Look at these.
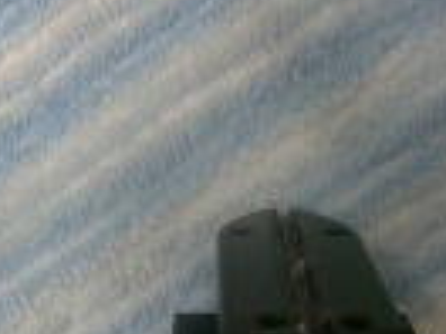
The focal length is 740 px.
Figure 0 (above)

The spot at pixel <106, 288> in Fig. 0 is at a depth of 13.7 centimetres.
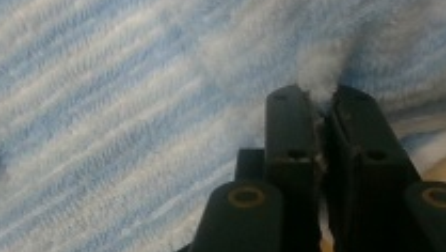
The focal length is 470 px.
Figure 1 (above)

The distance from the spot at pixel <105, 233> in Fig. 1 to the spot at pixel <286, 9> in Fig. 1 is 9.1 centimetres.
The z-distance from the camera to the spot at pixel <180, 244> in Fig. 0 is 13.7 centimetres.
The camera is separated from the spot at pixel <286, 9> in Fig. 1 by 10.0 centimetres.
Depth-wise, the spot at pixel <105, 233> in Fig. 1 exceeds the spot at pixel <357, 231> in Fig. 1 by 7.3 centimetres.
